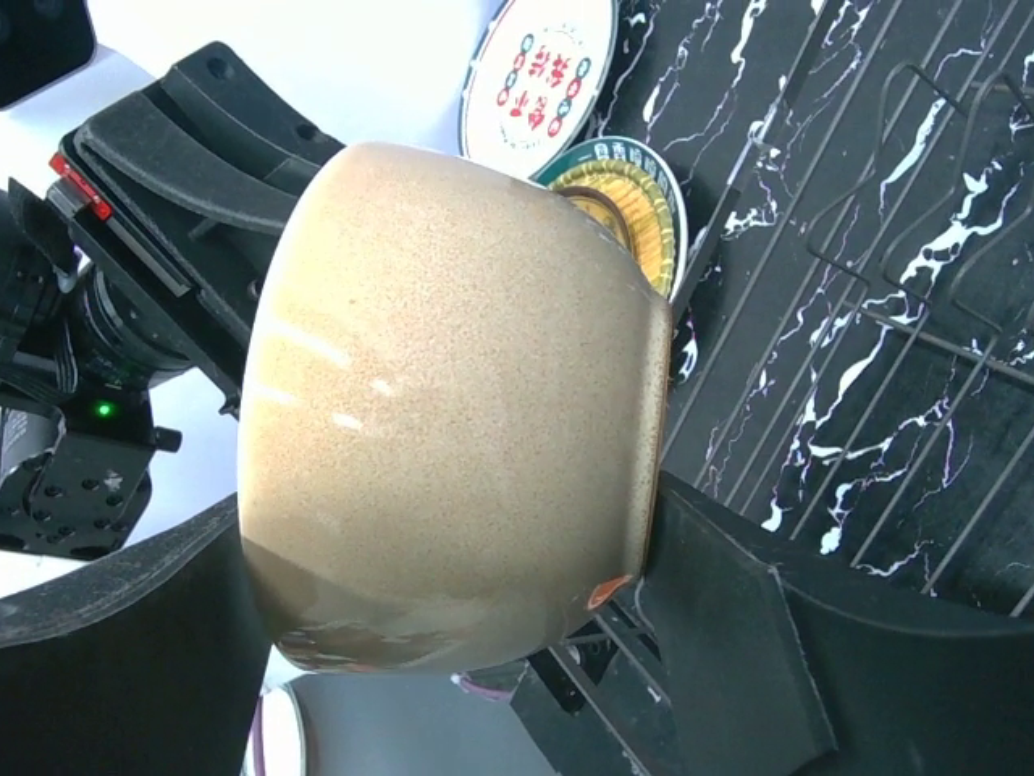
The tan bowl at (451, 411) is staying where it is; to get the dish rack at (937, 227) there, must it go farther from the camera or closer to it?
closer

Compared to the dish rack at (937, 227), is the tan bowl at (451, 411) more to the left or to the right in this photo?
left

Quick check: is the tan bowl at (451, 411) narrow enough for fingers that open to 50 mm? Reply YES or NO.
NO

In this photo, would you say the tan bowl at (451, 411) is down or up from the dish rack at (937, 227)?
down

